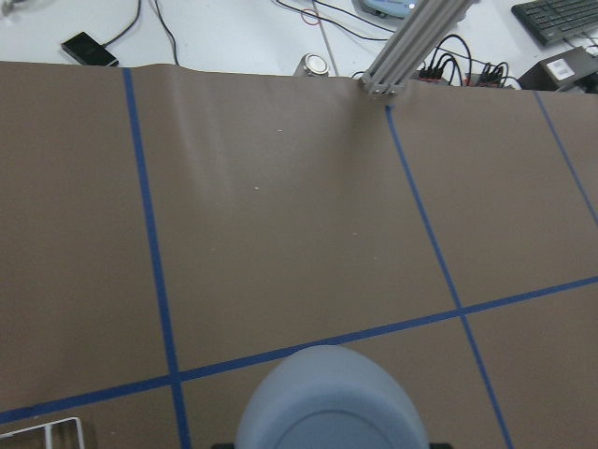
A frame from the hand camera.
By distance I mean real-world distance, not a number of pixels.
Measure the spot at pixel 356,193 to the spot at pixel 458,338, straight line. 0.247 m
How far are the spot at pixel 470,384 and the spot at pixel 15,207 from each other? Best guess: 0.595 m.
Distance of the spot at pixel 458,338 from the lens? 0.602 m or so.
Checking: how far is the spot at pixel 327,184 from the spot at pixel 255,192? Best guess: 0.109 m.
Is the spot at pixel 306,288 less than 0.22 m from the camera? no
